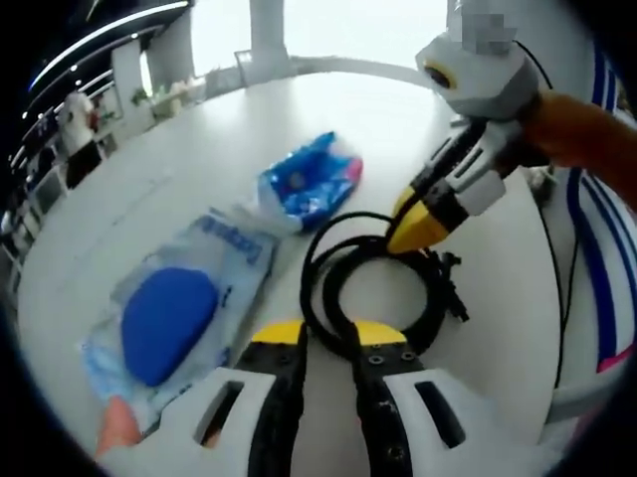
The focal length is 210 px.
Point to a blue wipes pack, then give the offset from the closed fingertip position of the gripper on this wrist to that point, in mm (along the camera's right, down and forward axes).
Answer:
(309,184), offset (-17, -102, 95)

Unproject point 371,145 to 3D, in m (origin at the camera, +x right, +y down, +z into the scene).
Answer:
(0.073, -0.143, 0.320)

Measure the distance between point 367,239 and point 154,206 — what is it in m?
0.277

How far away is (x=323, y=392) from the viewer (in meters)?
0.103

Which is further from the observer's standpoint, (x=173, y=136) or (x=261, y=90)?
(x=261, y=90)

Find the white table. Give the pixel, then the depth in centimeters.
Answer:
(199, 149), 32.6 centimeters

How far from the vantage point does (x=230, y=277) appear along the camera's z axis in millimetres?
142

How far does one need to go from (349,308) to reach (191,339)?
0.381 feet

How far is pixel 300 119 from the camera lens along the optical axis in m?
0.408

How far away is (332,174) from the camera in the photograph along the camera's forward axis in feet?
0.764

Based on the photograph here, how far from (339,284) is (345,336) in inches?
1.57

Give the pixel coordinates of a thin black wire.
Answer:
(559, 288)

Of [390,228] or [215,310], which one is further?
[390,228]

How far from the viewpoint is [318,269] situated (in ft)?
0.532

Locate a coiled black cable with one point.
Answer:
[320,288]

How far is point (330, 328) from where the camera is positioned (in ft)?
0.431

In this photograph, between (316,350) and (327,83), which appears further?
(327,83)

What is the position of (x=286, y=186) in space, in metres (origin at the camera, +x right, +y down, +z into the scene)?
(-0.040, -0.045, 0.197)

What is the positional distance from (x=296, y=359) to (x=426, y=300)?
0.381 ft

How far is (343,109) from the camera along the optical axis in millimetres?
472

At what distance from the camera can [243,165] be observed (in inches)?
10.75
